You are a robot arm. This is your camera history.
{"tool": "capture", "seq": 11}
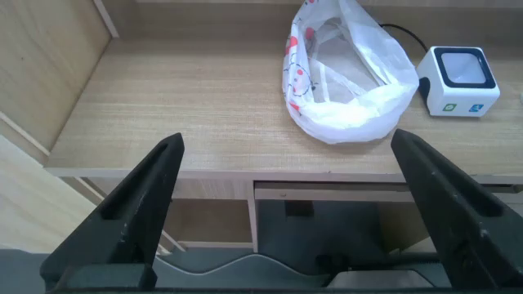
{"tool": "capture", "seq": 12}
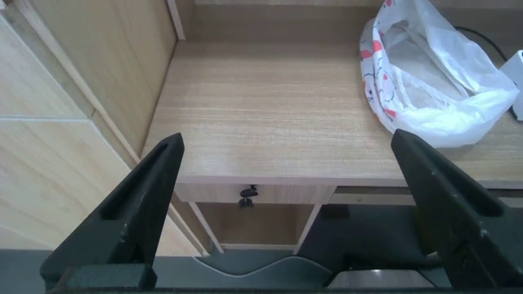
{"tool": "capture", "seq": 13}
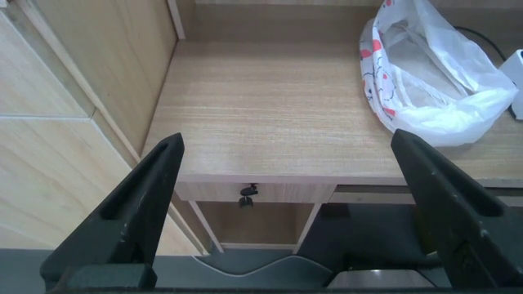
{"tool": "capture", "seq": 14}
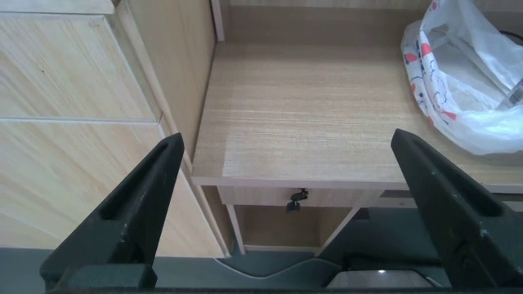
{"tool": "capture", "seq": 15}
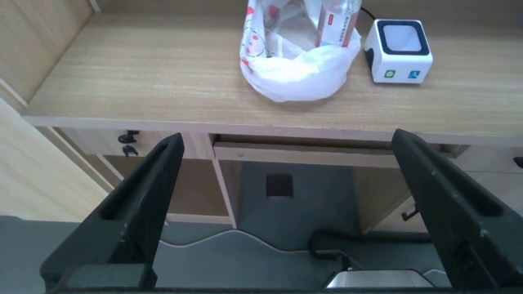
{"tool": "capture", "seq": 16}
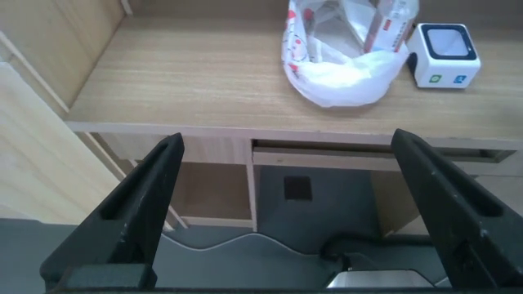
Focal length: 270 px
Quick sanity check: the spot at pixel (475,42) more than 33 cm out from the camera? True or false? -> True.
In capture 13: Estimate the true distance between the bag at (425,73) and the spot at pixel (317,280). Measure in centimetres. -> 78
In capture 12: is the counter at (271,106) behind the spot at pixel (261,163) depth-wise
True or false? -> True.
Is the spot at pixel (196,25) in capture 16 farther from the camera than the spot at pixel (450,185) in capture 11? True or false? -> True.
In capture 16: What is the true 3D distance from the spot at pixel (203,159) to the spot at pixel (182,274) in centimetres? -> 62
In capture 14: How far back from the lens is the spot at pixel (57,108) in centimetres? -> 29
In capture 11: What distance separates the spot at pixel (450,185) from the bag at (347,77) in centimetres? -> 47
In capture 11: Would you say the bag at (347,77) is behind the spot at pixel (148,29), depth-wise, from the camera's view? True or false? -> False.
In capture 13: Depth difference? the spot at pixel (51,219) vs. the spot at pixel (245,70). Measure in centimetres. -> 11
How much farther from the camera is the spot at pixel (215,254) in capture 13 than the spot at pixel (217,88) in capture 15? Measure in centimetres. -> 53
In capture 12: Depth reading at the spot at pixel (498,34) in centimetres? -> 61
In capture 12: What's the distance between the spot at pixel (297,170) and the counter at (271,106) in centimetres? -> 13
